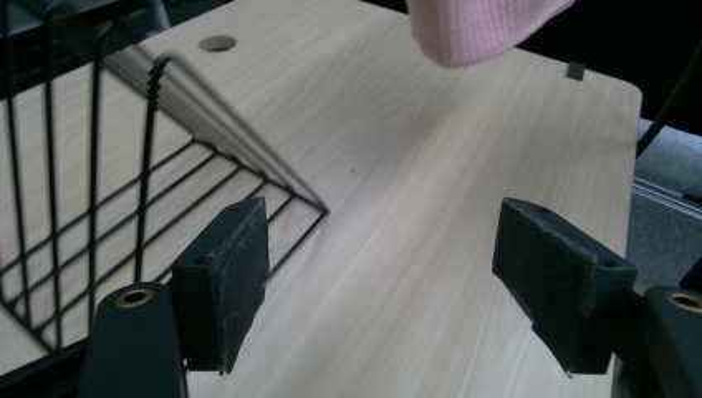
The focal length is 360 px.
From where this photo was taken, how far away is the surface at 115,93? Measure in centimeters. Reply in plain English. The distance from the camera to the surface at 115,93 is 40.5 centimeters.
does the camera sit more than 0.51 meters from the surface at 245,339 No.
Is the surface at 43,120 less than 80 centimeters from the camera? Yes.
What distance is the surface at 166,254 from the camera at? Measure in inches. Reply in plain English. Measured from the camera, the surface at 166,254 is 10.7 inches away.
